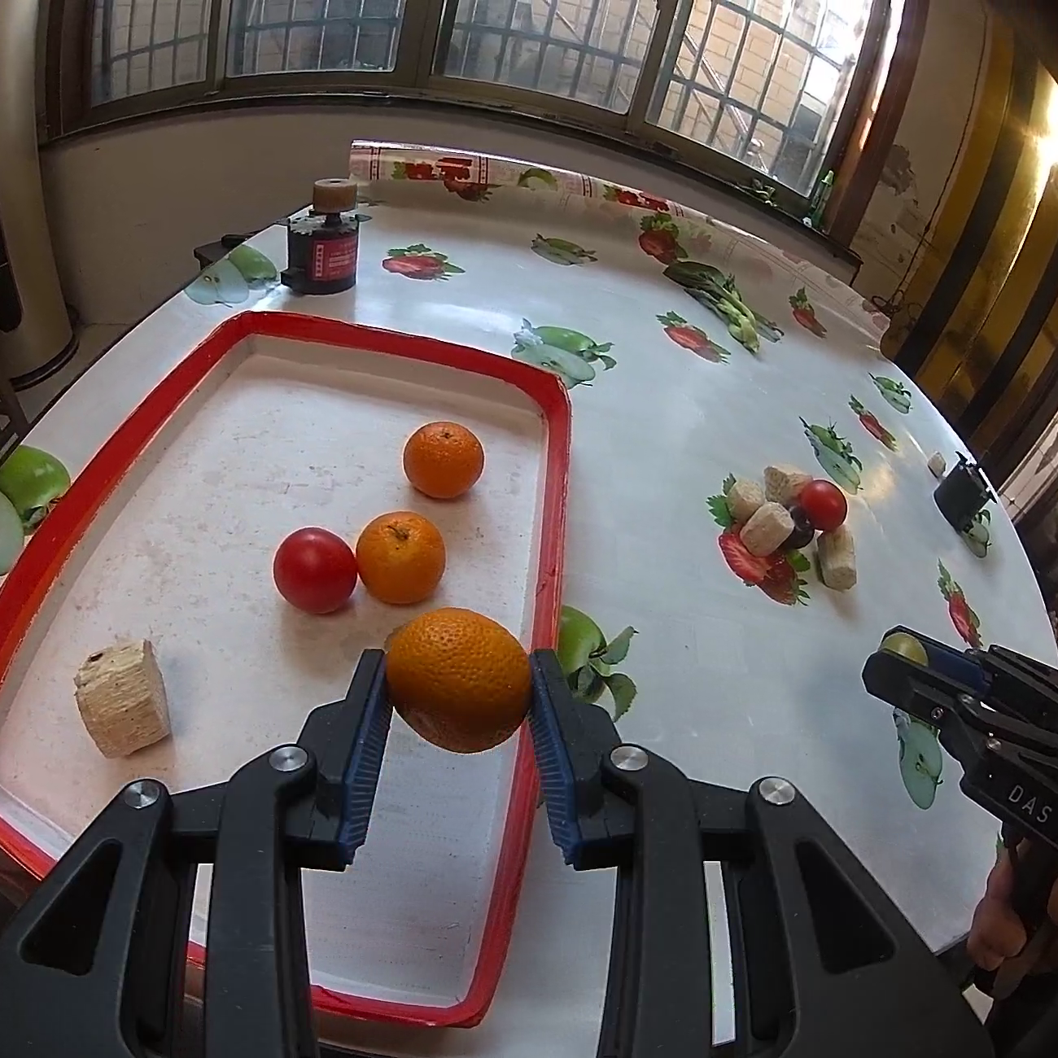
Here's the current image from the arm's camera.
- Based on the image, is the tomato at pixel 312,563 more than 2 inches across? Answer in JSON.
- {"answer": false}
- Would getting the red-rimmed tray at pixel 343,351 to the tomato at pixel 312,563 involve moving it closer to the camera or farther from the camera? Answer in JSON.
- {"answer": "closer"}
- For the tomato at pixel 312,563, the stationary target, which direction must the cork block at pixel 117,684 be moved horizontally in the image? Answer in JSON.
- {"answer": "right"}
